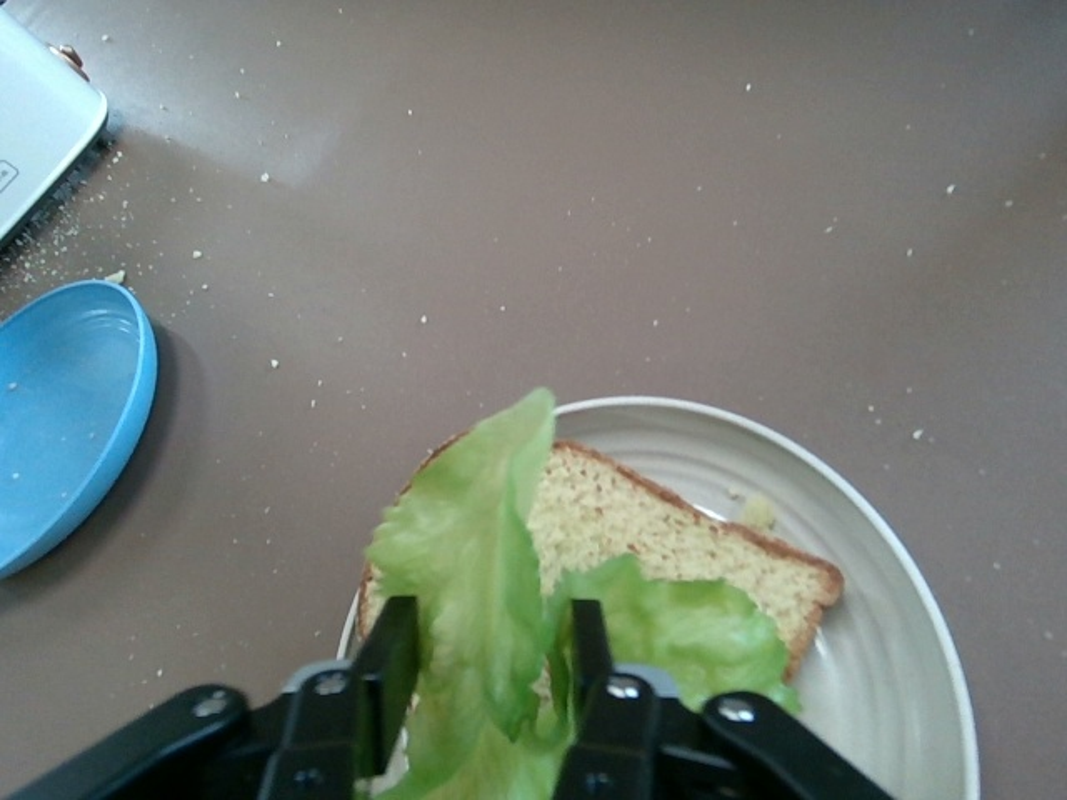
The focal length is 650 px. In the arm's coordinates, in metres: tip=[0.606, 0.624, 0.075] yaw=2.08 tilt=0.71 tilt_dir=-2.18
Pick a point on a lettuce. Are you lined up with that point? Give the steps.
Lettuce: at (474, 552)
Going straight down, the gripper lands at: (495, 637)
Error right in the picture ≈ 0.006 m, ignoring height (the point only appears left of the landing spot because of the viewpoint)
Error up in the picture ≈ 0.014 m
Picture right, in the arm's axes = (cos(yaw), sin(yaw)) = (cos(2.08), sin(2.08)) = (-0.487, 0.873)
Picture up, in the arm's axes = (-sin(yaw), cos(yaw)) = (-0.873, -0.487)
Move = error right · picture right + error up · picture up = 0.006 · (-0.487, 0.873) + 0.014 · (-0.873, -0.487) = (-0.015, -0.002) m
New position = tip + move = (0.606, 0.624) + (-0.015, -0.002) = (0.591, 0.622) m
Length of the move = √((-0.015)² + (-0.002)²) = 0.015 m
Lined up (within 0.02 m)? 0.015 < 0.02, so yes
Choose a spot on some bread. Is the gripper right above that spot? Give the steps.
Bread: at (684, 552)
Going straight down, the gripper lands at: (495, 637)
Error right in the picture ≈ 0.043 m
Error up in the picture ≈ 0.030 m
Picture right, in the arm's axes = (cos(yaw), sin(yaw)) = (cos(2.08), sin(2.08)) = (-0.487, 0.873)
Picture up, in the arm's axes = (-sin(yaw), cos(yaw)) = (-0.873, -0.487)
Move = error right · picture right + error up · picture up = 0.043 · (-0.487, 0.873) + 0.030 · (-0.873, -0.487) = (-0.047, 0.023) m
New position = tip + move = (0.606, 0.624) + (-0.047, 0.023) = (0.559, 0.647) m
Length of the move = √((-0.047)² + 0.023²) = 0.052 m
Lined up (within 0.02 m)? 0.052 ≥ 0.02, so no
